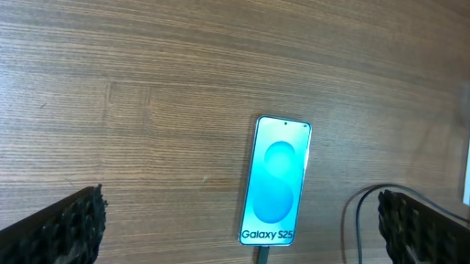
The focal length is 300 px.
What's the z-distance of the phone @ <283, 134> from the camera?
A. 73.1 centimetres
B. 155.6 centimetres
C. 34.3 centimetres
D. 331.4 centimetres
C
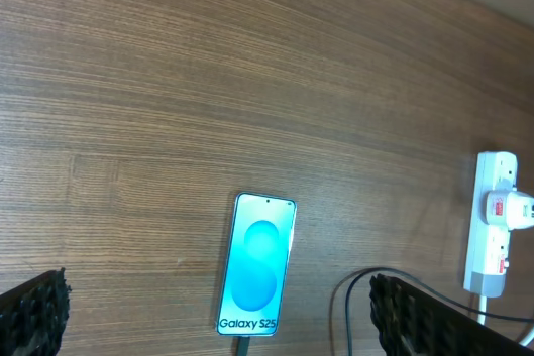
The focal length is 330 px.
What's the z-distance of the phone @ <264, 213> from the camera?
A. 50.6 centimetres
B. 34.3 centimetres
B
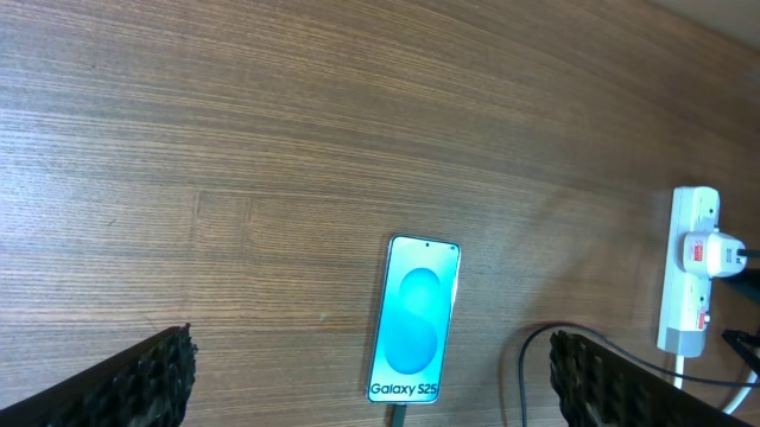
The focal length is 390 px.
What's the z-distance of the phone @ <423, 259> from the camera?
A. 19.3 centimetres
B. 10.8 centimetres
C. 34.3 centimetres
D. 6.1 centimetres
C
